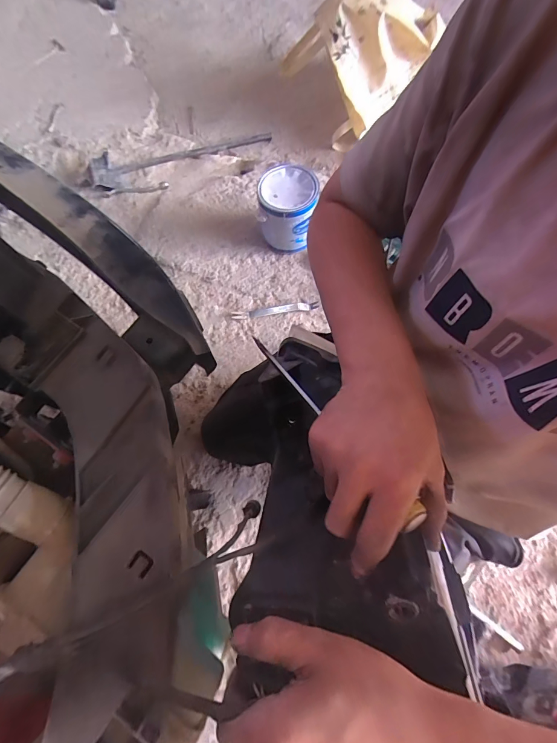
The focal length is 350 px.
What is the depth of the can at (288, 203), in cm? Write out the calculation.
Edge pixels: (288, 164), (288, 253)
Actual size ≈ 24.0 cm
Size in pixels = 253 − 164 = 89 px
Depth = focal length × actual size / size in pixels = 350 × 24.0 / 89 = 94.4 cm
